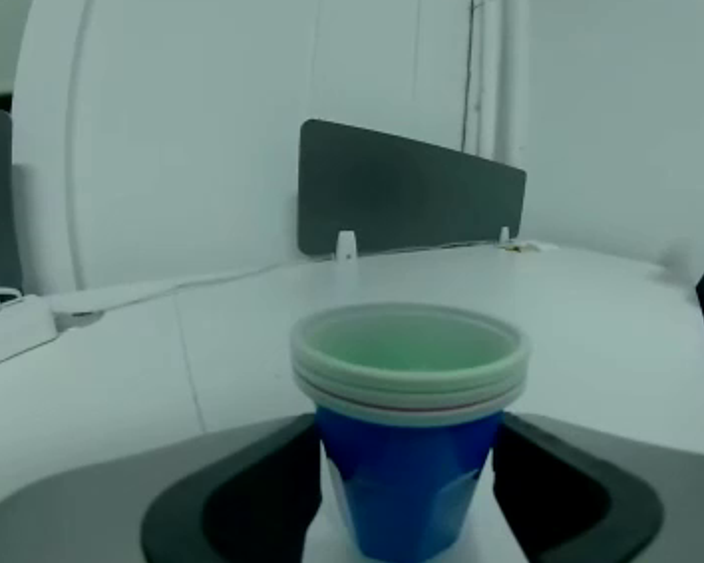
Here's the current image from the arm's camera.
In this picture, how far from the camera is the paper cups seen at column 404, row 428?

I'd estimate 6.3 cm.

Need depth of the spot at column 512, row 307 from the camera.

About 36.7 cm from the camera.

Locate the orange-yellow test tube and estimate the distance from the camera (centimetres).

I'd need a view that shows the orange-yellow test tube, and this one doesn't.

